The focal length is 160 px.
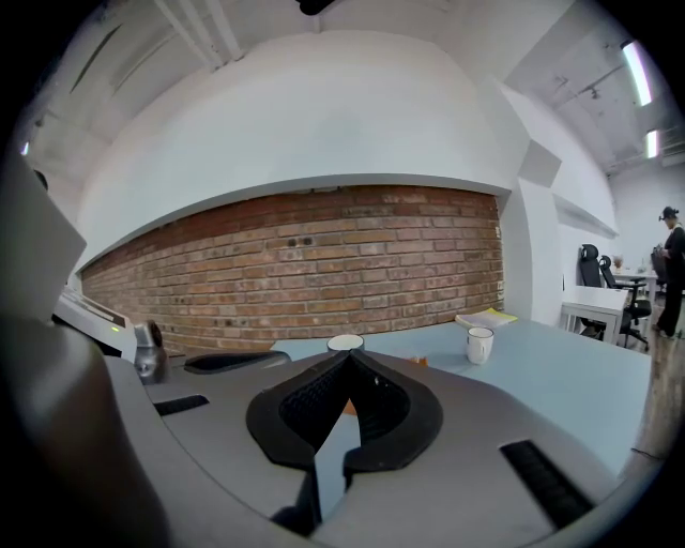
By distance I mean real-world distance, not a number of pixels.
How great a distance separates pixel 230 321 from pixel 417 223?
1.02 metres

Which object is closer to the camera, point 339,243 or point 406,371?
point 406,371

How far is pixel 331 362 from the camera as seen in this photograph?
3.60 inches

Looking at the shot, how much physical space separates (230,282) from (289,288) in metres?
0.31

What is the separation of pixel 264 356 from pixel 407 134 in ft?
2.80

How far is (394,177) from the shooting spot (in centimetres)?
57.8

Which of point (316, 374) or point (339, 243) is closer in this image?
point (316, 374)

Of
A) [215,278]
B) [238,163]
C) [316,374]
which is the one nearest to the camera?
[316,374]

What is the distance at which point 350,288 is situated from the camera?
0.70 m

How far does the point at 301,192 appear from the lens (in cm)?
67.3

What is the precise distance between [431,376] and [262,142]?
0.86 metres

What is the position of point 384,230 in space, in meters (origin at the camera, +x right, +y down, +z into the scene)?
(0.154, -0.193, 0.693)

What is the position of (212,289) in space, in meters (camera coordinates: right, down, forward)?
(-0.691, 0.076, 0.674)

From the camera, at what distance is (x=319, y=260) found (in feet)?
2.26

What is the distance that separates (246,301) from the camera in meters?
0.68

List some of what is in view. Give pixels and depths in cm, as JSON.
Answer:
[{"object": "white mug", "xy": [481, 344], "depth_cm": 34.9}, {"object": "yellow-edged book", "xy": [487, 319], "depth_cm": 61.1}]

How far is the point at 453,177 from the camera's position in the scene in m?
0.56

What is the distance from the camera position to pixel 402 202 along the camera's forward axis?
691mm
